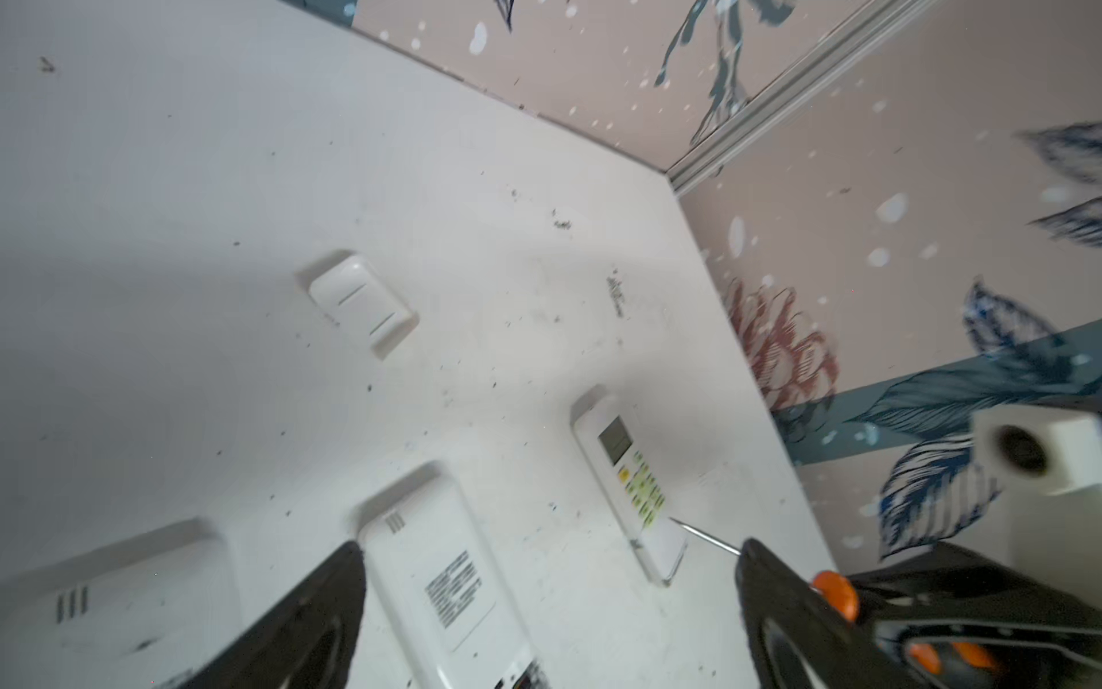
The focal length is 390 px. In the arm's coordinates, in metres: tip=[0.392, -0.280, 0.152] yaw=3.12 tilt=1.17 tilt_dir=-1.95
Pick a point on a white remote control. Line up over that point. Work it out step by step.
White remote control: pixel (617, 457)
Spot straight below the gripper: (358, 583)
Offset right in the image ≈ 0.171 m
Offset up in the image ≈ 0.082 m
Image right, in the arm's axes = (cos(yaw), sin(yaw)) = (cos(3.12), sin(3.12)) = (-1.000, 0.022)
Image up, in the arm's axes = (-sin(yaw), cos(yaw)) = (-0.022, -1.000)
Move = offset right × image right + offset up × image up = 0.171 × (-1.000, 0.022) + 0.082 × (-0.022, -1.000) = (-0.173, -0.078) m
Goal = tip + move = (0.392, -0.280) + (-0.173, -0.078) = (0.219, -0.358) m
Distance to move = √((-0.173)² + (-0.078)²) = 0.190 m
Lined up already (within 0.02 m)? 0.190 ≥ 0.02, so no
